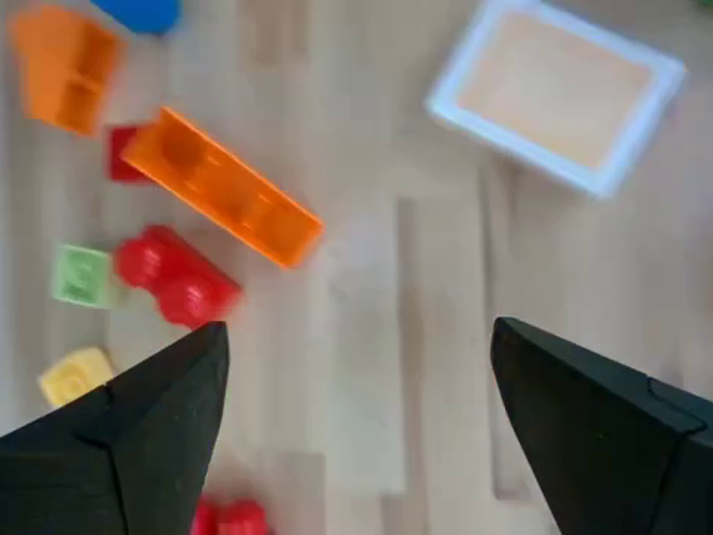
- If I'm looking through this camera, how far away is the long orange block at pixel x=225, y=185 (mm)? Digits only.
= 234
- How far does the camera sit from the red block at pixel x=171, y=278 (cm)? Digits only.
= 24.2
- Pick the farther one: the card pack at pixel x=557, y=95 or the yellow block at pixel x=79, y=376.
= yellow block
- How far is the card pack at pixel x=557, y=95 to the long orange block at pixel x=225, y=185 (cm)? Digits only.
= 16.0
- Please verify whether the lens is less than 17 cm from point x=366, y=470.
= no
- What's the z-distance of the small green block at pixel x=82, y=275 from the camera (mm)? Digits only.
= 265
